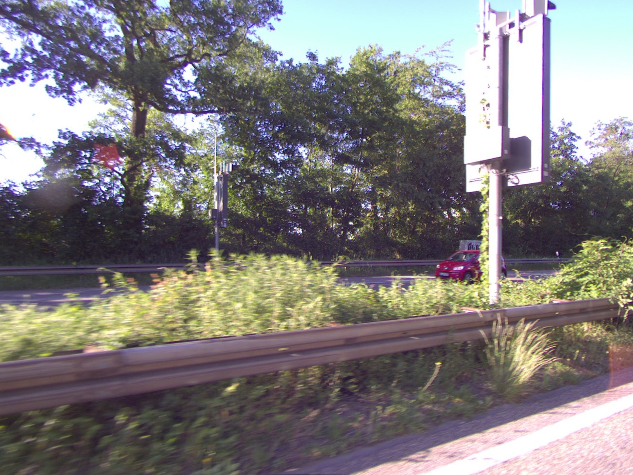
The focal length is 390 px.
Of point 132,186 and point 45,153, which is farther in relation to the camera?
point 132,186

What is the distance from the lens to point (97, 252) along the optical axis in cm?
1767

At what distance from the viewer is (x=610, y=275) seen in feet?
19.8

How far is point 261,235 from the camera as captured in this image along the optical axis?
2153cm

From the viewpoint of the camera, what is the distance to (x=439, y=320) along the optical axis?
3969 millimetres

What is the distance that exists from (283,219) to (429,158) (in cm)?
965

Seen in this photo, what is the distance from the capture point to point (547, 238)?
113 feet

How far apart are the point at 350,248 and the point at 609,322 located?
19.0 m

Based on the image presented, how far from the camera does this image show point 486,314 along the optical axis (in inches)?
172

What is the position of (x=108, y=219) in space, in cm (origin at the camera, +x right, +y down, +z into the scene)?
(-949, -77, 1755)

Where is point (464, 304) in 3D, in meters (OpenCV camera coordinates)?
(1.80, 0.78, 4.77)

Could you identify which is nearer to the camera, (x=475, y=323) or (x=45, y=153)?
(x=475, y=323)

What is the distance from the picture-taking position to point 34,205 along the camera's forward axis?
638 inches

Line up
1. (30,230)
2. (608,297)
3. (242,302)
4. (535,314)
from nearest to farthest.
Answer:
(242,302) → (535,314) → (608,297) → (30,230)

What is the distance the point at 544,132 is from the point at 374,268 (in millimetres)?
15614

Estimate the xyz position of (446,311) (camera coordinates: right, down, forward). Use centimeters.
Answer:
(157, 86, 474)

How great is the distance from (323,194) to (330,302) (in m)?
19.3

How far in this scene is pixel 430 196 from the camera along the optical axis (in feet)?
74.1

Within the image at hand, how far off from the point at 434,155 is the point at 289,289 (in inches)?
875

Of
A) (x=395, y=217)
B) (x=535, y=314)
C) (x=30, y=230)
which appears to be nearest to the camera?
(x=535, y=314)

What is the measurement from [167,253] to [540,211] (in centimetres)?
2951

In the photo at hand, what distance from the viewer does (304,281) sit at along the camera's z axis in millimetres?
3953

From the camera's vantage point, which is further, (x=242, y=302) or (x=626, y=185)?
(x=626, y=185)
